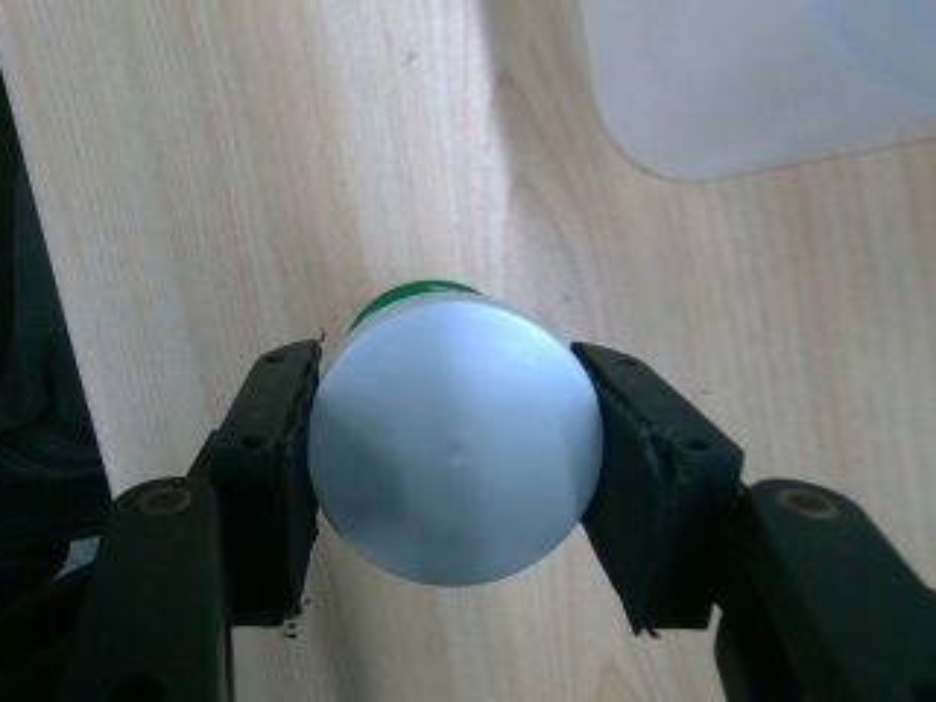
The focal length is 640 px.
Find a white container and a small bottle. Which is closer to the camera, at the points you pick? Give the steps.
White container: at (747, 86), depth ≈ 17.3 cm
Small bottle: at (454, 489), depth ≈ 8.5 cm
Compare the depths: 8.5 < 17.3
Answer: small bottle
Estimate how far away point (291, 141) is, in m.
0.17
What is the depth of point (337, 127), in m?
0.17
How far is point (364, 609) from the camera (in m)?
0.19
